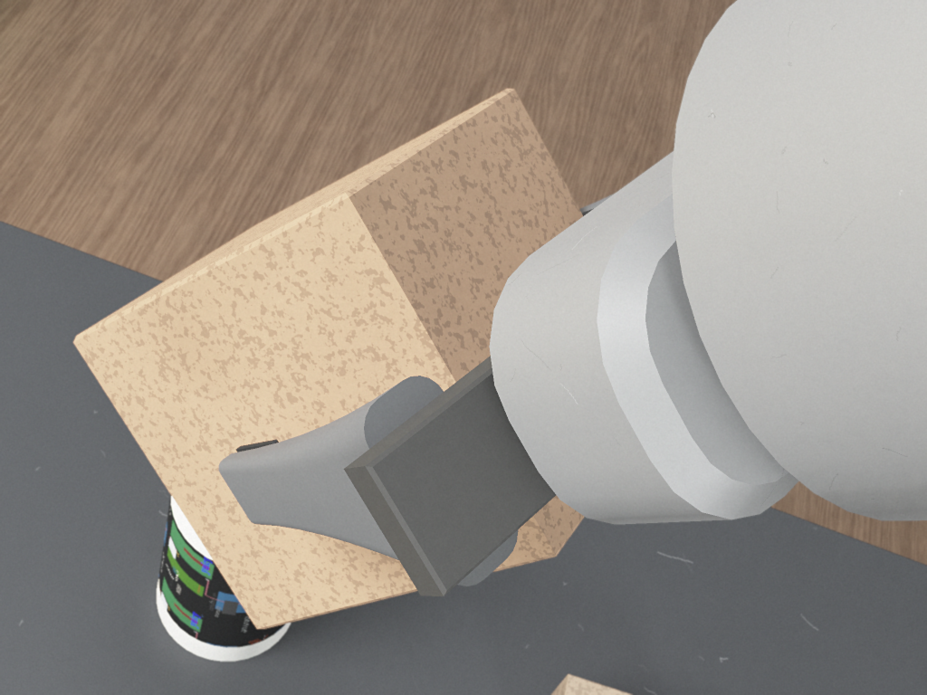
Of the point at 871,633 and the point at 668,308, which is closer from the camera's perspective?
the point at 668,308

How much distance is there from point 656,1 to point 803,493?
99.9 centimetres

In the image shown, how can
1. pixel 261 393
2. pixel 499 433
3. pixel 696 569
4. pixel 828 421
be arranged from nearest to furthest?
pixel 828 421, pixel 499 433, pixel 261 393, pixel 696 569

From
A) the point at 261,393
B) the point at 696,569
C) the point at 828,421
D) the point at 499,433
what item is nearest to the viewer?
the point at 828,421

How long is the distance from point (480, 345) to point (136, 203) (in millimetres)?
1592

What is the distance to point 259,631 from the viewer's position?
1.750 feet

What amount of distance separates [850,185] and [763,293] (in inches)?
0.59

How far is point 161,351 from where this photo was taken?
0.761 feet

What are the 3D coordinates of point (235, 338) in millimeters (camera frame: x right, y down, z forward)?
(-39, -1, 222)

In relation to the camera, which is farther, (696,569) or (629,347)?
(696,569)

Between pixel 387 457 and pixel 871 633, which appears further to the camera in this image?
pixel 871 633

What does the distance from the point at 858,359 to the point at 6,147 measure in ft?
5.756

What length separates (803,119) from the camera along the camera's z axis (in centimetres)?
12.1

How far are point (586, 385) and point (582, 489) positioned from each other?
1.7cm

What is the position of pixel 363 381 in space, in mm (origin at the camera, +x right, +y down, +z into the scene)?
(-17, 6, 212)

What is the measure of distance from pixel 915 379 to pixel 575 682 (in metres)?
0.443

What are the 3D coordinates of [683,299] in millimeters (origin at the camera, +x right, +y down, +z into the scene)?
(24, -5, 138)

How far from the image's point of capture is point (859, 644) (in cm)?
63.8

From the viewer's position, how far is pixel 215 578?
1.611 feet

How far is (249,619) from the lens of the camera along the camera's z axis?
0.519 metres

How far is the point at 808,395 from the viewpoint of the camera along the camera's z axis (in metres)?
0.128

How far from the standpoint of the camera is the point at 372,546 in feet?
0.562

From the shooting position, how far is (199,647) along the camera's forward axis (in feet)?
1.783
